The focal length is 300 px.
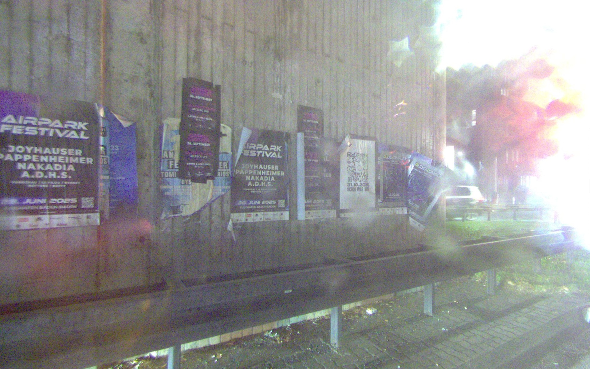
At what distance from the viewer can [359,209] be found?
354 centimetres

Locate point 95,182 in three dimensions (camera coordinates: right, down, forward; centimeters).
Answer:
(-144, -3, 216)

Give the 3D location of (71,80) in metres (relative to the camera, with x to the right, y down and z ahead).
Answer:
(-1.55, -0.70, 2.08)

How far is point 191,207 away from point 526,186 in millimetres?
60965

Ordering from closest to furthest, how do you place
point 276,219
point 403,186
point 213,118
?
point 213,118 < point 276,219 < point 403,186

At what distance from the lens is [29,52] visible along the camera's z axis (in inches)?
77.7

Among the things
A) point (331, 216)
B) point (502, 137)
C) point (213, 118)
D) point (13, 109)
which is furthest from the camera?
point (502, 137)

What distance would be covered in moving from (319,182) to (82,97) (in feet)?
6.96

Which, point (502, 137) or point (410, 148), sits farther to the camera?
point (502, 137)

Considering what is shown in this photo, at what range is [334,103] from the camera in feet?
11.1

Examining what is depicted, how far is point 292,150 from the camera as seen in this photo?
3039mm

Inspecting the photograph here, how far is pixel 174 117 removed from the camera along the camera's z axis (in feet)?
8.01

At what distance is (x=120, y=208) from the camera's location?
7.40ft

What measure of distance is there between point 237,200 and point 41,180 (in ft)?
4.52

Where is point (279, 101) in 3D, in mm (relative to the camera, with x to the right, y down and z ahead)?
(-179, -807, 2974)

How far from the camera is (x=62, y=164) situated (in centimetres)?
206

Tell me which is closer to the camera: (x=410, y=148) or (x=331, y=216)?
(x=331, y=216)

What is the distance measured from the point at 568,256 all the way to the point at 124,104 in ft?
24.6

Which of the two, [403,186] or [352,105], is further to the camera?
[403,186]

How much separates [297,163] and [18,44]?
219cm

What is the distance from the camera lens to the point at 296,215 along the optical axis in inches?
118

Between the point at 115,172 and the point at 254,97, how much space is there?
1304mm

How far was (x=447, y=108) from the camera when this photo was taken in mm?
4326
